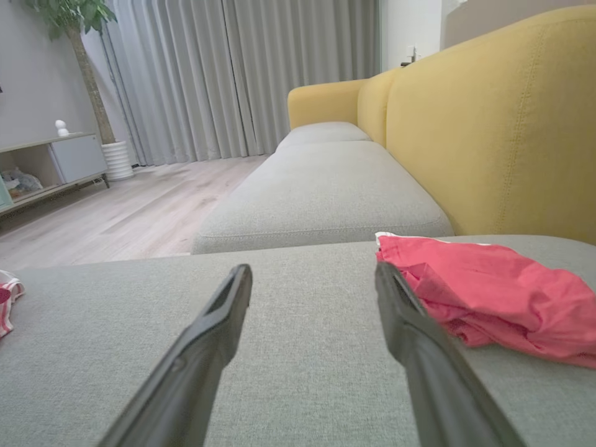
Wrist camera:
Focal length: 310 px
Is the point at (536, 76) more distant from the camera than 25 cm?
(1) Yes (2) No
(1) Yes
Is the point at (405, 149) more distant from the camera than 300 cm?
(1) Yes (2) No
(2) No
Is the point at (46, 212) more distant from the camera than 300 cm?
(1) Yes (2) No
(2) No
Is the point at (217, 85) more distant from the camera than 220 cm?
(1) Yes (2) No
(1) Yes
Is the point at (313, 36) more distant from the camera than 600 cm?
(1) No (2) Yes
(1) No
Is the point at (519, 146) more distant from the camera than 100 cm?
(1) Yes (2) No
(2) No
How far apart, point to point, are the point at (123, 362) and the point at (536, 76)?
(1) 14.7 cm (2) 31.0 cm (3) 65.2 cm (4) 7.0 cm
(3) 65.2 cm
